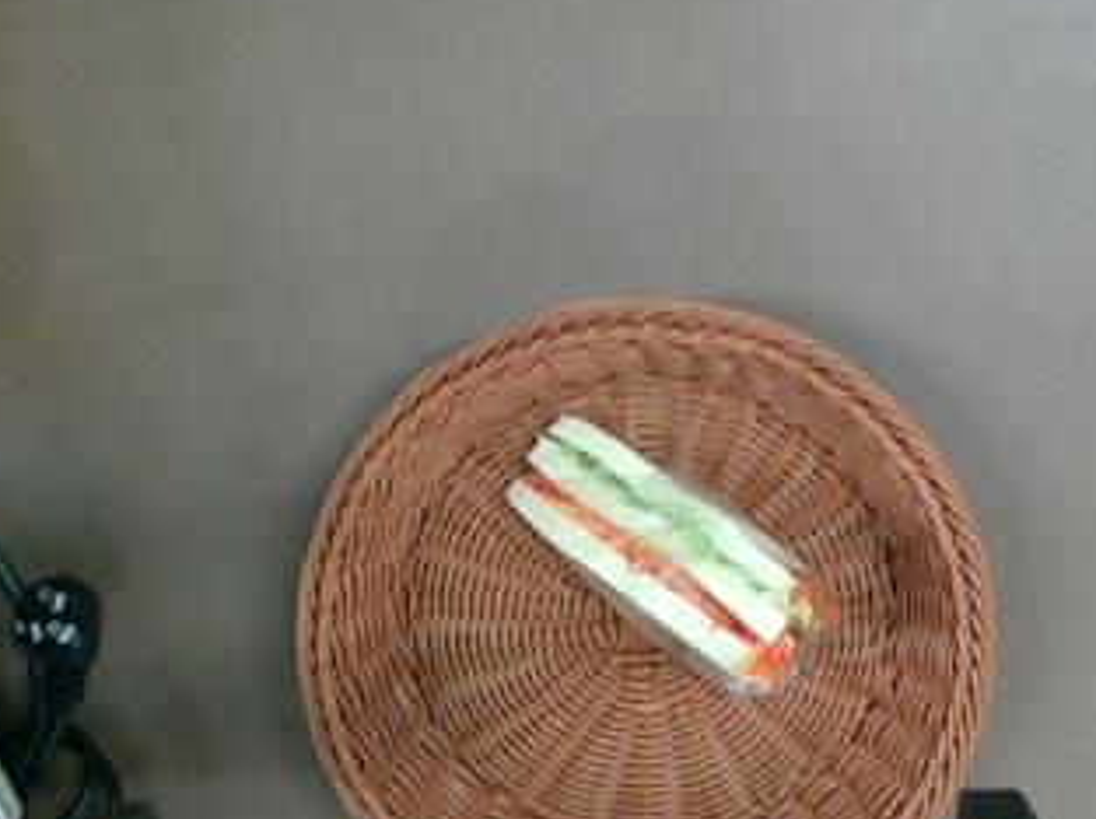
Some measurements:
Q1. Compare the basket located at 449,691 and the sandwich. Which is longer in real life?
A) the sandwich
B) the basket
A1. B

Q2. where is the basket located at 449,691 relative to the sandwich located at 660,547 in camera left/right, up/down, forward/back terms?
A) left: 10 centimeters, down: 8 centimeters, forward: 9 centimeters
B) right: 10 centimeters, up: 8 centimeters, forward: 9 centimeters
C) right: 10 centimeters, down: 8 centimeters, forward: 9 centimeters
D) left: 10 centimeters, up: 8 centimeters, forward: 9 centimeters
A2. A

